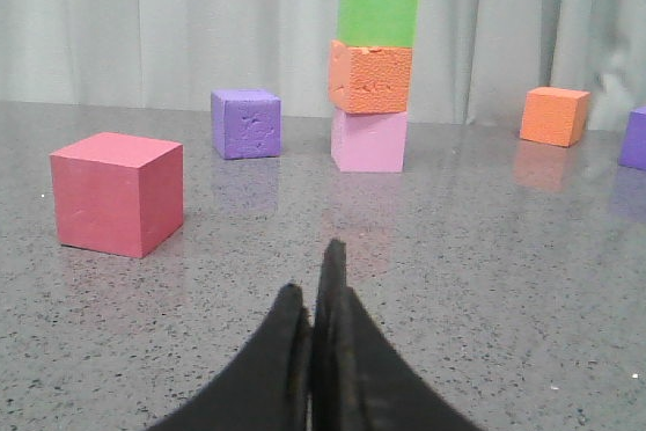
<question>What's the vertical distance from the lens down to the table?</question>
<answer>The lens's height over the table is 6.6 in.</answer>
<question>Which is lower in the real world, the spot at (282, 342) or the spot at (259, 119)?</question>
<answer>Of the spot at (282, 342) and the spot at (259, 119), the spot at (259, 119) is lower.</answer>
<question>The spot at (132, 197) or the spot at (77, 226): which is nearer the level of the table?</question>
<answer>Of the spot at (132, 197) and the spot at (77, 226), the spot at (77, 226) is lower.</answer>
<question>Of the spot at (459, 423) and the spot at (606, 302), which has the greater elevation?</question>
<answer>The one that's higher is the spot at (459, 423).</answer>
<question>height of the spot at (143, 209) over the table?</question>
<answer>Measured up from the table, the spot at (143, 209) is at 1.2 in.</answer>
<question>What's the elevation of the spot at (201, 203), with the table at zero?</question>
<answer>The spot at (201, 203) is 0.0 in above the table.</answer>
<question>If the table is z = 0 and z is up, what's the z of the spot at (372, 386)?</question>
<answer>Relative to the table, the height of the spot at (372, 386) is 4.6 in.</answer>
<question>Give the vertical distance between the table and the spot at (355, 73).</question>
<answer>Relative to the table, the height of the spot at (355, 73) is 3.8 in.</answer>
